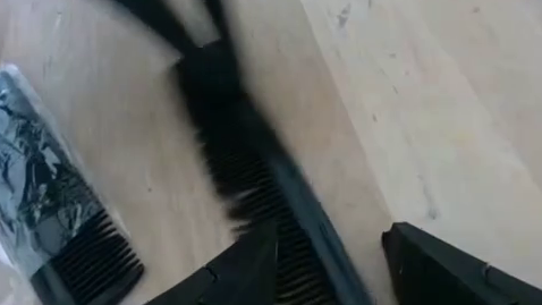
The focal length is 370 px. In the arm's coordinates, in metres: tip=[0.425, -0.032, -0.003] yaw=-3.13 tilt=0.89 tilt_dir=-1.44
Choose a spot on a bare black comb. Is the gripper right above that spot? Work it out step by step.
Bare black comb: at (301, 229)
Where the gripper would land: (329, 237)
Error right in the image ≈ -0.008 m
Error up in the image ≈ -0.001 m
Image right, in the arm's axes = (cos(yaw), sin(yaw)) = (cos(-3.13), sin(-3.13)) = (-1.000, -0.012)
Image up, in the arm's axes = (-sin(yaw), cos(yaw)) = (0.012, -1.000)
Move = error right · image right + error up · image up = -0.008 · (-1.000, -0.012) + (-0.001) · (0.012, -1.000) = (0.008, 0.001) m
New position = tip + move = (0.425, -0.032) + (0.008, 0.001) = (0.433, -0.031) m
Distance to move = √(0.008² + 0.001²) = 0.008 m
Lined up (within 0.02 m)? 0.008 < 0.02, so yes
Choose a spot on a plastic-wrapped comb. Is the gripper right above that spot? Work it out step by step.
Plastic-wrapped comb: at (39, 197)
Where the gripper would land: (329, 237)
Error right in the image ≈ -0.088 m
Error up in the image ≈ 0.011 m
Image right, in the arm's axes = (cos(yaw), sin(yaw)) = (cos(-3.13), sin(-3.13)) = (-1.000, -0.012)
Image up, in the arm's axes = (-sin(yaw), cos(yaw)) = (0.012, -1.000)
Move = error right · image right + error up · image up = -0.088 · (-1.000, -0.012) + 0.011 · (0.012, -1.000) = (0.088, -0.010) m
New position = tip + move = (0.425, -0.032) + (0.088, -0.010) = (0.513, -0.042) m
Distance to move = √(0.088² + (-0.010)²) = 0.089 m
Lined up (within 0.02 m)? 0.089 ≥ 0.02, so no
